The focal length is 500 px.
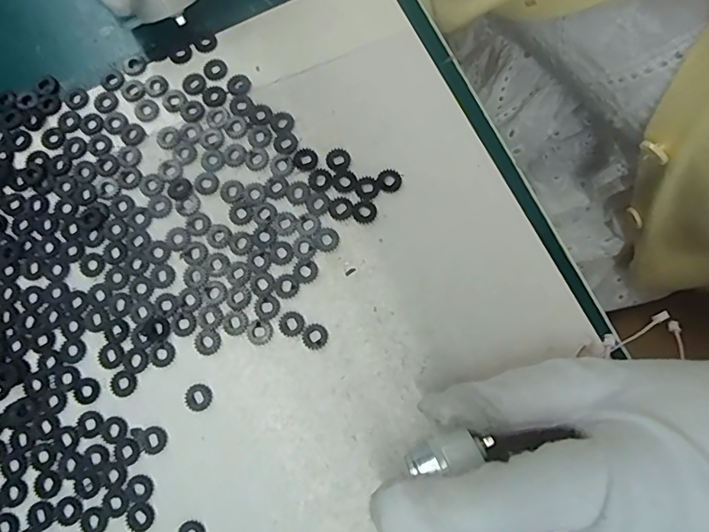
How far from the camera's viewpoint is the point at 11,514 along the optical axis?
7.66 inches

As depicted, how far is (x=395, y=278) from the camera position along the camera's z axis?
8.35 inches

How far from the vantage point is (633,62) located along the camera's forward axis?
7.68 inches

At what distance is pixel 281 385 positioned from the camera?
0.205 m

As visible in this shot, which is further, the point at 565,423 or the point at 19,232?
the point at 19,232

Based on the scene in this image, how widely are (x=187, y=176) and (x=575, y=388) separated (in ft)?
0.587

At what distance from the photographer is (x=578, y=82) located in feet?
0.736

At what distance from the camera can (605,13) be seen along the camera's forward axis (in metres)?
0.189

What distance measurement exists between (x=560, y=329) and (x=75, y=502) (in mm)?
206

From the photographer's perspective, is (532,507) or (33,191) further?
(33,191)

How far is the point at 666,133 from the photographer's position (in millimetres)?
203

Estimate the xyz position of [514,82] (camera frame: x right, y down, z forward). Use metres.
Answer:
(0.087, -0.100, 0.274)

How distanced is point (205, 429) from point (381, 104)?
160 millimetres

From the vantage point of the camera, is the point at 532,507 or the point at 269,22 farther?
the point at 269,22

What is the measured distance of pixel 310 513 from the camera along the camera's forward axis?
19.4 cm

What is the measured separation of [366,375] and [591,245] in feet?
0.644

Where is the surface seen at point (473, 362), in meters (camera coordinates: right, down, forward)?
(0.048, 0.039, 0.204)

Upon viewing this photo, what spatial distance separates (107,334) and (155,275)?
31 mm

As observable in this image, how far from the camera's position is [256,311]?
210 mm

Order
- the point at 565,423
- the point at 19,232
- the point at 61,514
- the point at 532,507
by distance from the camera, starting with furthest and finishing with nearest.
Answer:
1. the point at 19,232
2. the point at 61,514
3. the point at 565,423
4. the point at 532,507

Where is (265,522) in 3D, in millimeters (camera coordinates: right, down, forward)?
(-34, 99, 194)

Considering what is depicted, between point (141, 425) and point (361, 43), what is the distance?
0.195 m

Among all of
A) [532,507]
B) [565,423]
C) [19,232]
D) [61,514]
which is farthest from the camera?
[19,232]
